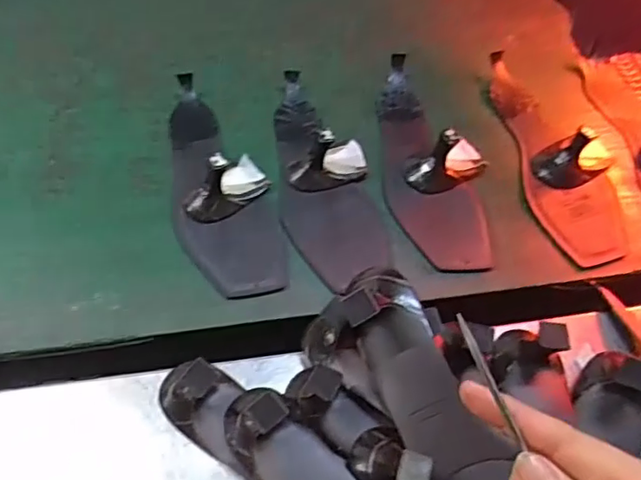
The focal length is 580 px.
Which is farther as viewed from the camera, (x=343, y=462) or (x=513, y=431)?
(x=343, y=462)

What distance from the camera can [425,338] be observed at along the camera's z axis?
15.02 inches

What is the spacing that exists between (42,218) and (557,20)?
1.998 ft

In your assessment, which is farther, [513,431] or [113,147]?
[113,147]

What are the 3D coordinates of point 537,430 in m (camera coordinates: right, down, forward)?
(0.100, 0.088, 0.272)

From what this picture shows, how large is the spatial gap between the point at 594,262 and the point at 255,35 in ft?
1.45

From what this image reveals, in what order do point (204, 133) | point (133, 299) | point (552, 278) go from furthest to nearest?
point (204, 133)
point (552, 278)
point (133, 299)

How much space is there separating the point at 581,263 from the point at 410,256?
149 millimetres

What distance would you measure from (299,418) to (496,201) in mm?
280

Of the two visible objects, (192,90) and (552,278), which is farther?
(192,90)

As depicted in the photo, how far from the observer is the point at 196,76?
61.6 centimetres

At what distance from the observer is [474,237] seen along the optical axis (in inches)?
20.82

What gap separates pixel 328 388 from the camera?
0.38 metres

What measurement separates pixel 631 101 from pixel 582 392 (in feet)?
1.25

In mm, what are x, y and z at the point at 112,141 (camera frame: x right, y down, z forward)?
(-206, -98, 562)

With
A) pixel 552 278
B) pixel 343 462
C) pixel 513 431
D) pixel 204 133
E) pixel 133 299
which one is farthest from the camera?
pixel 204 133

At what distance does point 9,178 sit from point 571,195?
53.5 centimetres

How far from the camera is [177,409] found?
1.311 ft

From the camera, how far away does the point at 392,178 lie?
565 mm

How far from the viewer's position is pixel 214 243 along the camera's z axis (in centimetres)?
51.0

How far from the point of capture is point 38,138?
564 mm

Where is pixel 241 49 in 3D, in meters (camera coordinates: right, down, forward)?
(-0.092, -0.221, 0.666)

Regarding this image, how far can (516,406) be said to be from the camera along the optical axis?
0.28m
